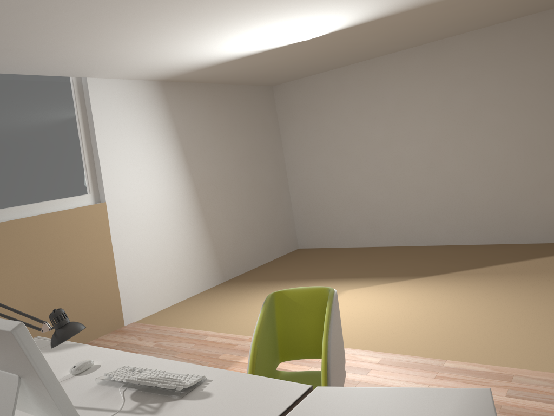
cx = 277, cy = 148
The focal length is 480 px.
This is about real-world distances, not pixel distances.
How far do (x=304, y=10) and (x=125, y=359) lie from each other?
9.44 ft

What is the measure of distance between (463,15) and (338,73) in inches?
89.1

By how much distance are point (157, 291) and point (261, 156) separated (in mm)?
2609

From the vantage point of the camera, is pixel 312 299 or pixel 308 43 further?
pixel 308 43

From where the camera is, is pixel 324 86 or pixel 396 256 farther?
pixel 324 86

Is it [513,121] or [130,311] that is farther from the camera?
[513,121]

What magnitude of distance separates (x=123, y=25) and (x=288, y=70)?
10.4 ft

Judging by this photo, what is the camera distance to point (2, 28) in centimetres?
322

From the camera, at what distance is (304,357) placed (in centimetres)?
229

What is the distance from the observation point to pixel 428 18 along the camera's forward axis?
4.84m

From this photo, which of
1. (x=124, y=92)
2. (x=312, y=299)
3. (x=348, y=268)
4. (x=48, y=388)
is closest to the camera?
(x=48, y=388)

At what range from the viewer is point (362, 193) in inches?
271

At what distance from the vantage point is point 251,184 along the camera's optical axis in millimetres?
6905

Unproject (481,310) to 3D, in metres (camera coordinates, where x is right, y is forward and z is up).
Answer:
(1.65, 3.84, -1.30)

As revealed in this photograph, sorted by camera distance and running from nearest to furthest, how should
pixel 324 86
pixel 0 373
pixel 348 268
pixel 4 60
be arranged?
pixel 0 373, pixel 4 60, pixel 348 268, pixel 324 86

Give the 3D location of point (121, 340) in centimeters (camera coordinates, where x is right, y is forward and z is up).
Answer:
(-147, 452, -181)

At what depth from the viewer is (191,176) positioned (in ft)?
19.6

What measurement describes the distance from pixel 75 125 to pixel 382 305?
353 centimetres

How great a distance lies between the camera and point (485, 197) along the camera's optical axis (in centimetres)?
590

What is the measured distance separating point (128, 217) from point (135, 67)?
1.61 m

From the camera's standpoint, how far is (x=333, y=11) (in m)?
4.05

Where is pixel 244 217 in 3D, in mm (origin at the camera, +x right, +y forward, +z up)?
(-452, 6686, -960)

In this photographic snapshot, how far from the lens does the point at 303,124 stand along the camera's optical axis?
24.2ft
